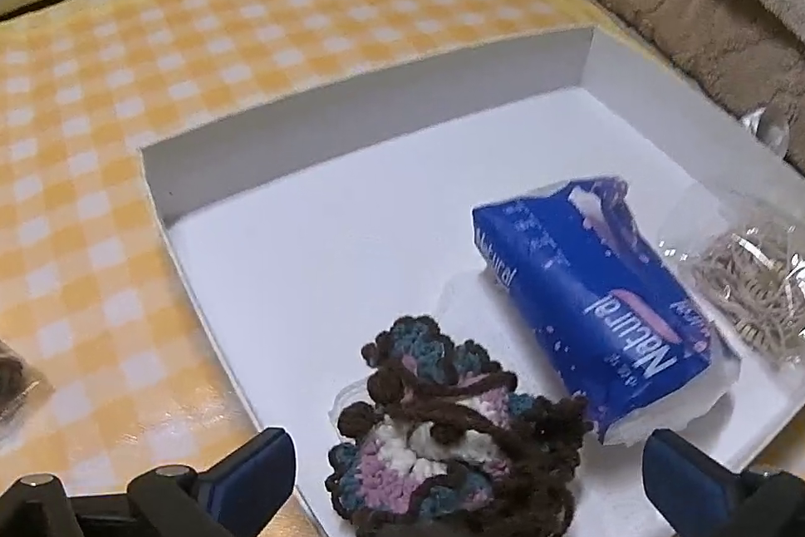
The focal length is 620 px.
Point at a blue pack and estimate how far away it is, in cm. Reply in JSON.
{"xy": [620, 330], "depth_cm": 22.6}
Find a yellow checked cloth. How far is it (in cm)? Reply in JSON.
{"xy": [11, 135], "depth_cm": 32.1}
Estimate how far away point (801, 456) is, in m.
0.264
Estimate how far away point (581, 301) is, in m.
0.236
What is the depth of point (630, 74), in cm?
40.1
